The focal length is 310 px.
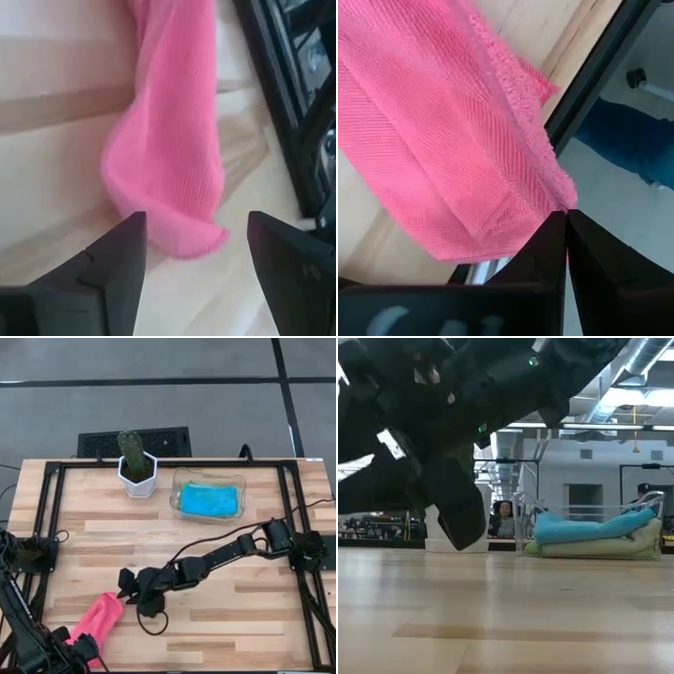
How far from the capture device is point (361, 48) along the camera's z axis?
171 millimetres

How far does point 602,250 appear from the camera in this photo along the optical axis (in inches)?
2.79

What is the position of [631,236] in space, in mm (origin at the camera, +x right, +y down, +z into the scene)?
(519, 286, 1222)

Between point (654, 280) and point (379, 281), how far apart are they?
241 millimetres

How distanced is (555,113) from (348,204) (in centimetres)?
15.5

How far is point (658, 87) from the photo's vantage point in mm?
1007

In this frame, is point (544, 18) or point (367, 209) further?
point (367, 209)

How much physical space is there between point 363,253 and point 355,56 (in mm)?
141

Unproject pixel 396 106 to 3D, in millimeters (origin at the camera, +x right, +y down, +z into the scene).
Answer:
(-62, -35, 183)

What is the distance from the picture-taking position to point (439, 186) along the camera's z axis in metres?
0.199

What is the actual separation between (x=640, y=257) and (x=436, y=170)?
14.9 cm

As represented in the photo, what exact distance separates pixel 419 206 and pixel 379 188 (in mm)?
27

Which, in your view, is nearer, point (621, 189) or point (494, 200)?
point (494, 200)

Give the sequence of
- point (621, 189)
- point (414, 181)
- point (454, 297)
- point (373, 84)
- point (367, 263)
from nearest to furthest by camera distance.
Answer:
point (454, 297) → point (373, 84) → point (414, 181) → point (367, 263) → point (621, 189)

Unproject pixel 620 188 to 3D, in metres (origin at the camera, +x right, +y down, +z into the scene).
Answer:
(0.434, 0.079, 1.123)

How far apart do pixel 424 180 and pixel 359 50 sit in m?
0.082

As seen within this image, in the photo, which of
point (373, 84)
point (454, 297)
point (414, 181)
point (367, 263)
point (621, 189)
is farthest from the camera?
point (621, 189)

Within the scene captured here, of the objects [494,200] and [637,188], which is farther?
[637,188]

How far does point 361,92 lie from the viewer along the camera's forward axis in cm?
18.4

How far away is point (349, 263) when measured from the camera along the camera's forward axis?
239 millimetres

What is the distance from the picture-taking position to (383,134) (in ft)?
0.636

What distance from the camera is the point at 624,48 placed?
0.193 m

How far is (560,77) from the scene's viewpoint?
19.8 centimetres
